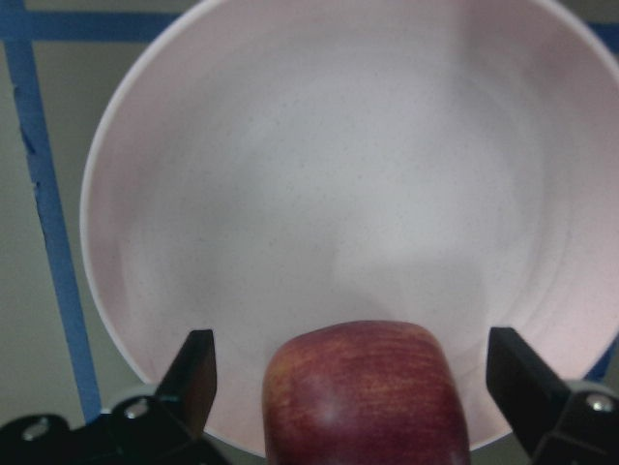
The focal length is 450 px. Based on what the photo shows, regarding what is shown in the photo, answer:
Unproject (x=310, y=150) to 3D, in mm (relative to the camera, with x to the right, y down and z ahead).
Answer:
(-1, -29, 158)

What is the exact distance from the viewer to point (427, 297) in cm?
18.3

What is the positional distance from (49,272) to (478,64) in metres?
0.177

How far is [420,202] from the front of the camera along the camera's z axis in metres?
0.168

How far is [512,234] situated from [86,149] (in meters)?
0.162

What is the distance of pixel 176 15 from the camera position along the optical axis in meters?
0.139

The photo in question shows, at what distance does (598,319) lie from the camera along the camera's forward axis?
178 mm

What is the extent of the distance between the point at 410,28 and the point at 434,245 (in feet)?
0.260

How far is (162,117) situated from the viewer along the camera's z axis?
5.67 inches

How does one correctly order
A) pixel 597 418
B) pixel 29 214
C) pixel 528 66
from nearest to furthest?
pixel 597 418, pixel 528 66, pixel 29 214

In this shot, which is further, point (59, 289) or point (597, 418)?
point (59, 289)

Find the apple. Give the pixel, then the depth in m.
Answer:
(363, 403), 0.115 m

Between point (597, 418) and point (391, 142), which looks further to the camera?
point (391, 142)

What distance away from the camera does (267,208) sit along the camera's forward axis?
0.547 feet

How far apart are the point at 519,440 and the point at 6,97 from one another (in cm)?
19.3

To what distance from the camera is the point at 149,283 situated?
6.78 inches

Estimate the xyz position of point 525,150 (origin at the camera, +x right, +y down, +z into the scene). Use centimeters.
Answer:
(7.6, -2.9, 16.0)

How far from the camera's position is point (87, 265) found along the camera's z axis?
0.523 ft
